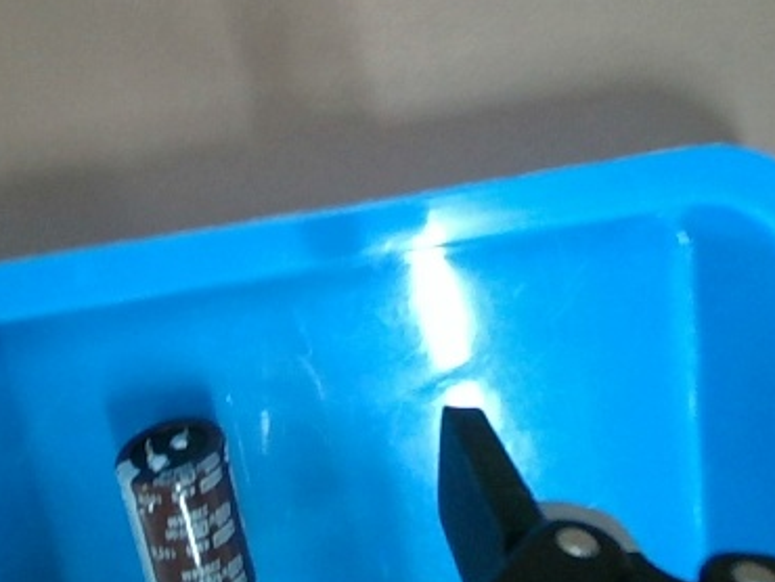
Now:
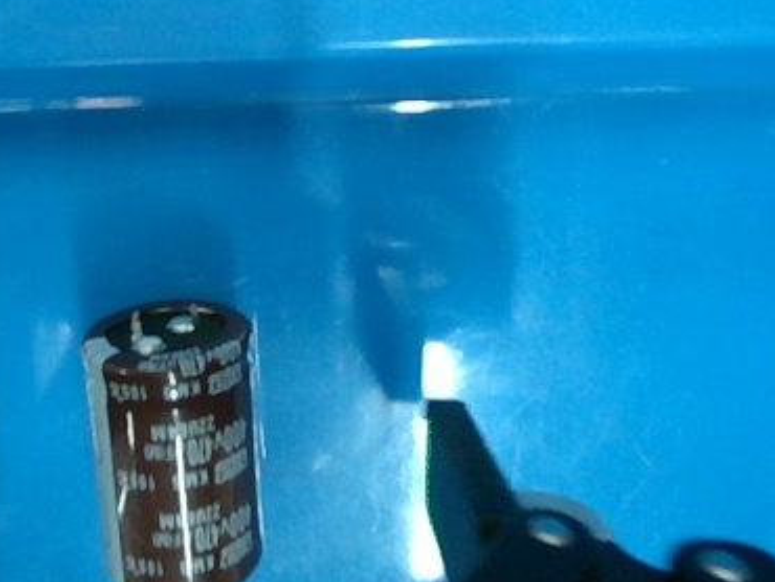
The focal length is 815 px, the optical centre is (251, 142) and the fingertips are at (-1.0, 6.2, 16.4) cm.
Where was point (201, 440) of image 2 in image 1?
[201, 522]
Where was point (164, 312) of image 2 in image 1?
[168, 432]
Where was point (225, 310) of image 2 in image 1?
[208, 426]
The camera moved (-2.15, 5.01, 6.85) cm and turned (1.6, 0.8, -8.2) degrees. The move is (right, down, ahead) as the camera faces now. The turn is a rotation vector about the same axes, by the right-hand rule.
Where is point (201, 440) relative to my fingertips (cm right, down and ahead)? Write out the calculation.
Same point in image 1: (201, 522)
Lens distortion: small
Corrected for the turn = (201, 522) rotated by (-1.6, -0.8, 8.2) degrees = (133, 539)
Shift in y = 539 - 440 = 99 px
Pixels from centre = 539 - 142 = 397 px
Depth = (focal length · move down - pixels from centre · move ahead) / shift = (815 · 5.01 - 397 · 6.85) / 99 = (4083.15 - 2719.45) / 99 = 1363.7 / 99 = 13.8 cm
Right of the camera = (x - centre x) · depth / focal length = (201 - 251) · 13.8 / 815 = -0.8 cm
Down from the camera = (y - centre y) · depth / focal length = (440 - 142) · 13.8 / 815 = 5.0 cm
From the fingertips = (right, down, depth) - fingertips = (-0.8, 5.0, 13.8) - (-1.0, 6.2, 16.4) = (0.2, -1.2, -2.6) cm
Would closing now pinch that exact spot? maybe
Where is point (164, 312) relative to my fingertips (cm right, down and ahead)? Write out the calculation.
Same point in image 1: (168, 432)
Lens distortion: small
Corrected for the turn = (168, 432) rotated by (-1.6, -0.8, 8.2) degrees = (113, 443)
Shift in y = 443 - 312 = 131 px
Pixels from centre = 443 - 142 = 301 px
Depth = (focal length · move down - pixels from centre · move ahead) / shift = (815 · 5.01 - 301 · 6.85) / 131 = (4083.15 - 2061.85) / 131 = 2021.3 / 131 = 15.4 cm
Right of the camera = (x - centre x) · depth / focal length = (164 - 251) · 15.4 / 815 = -1.6 cm
Down from the camera = (y - centre y) · depth / focal length = (312 - 142) · 15.4 / 815 = 3.2 cm
From the fingertips = (right, down, depth) - fingertips = (-1.6, 3.2, 15.4) - (-1.0, 6.2, 16.4) = (-0.6, -3.0, -1.0) cm
Would closing now pinch that exact spot? no
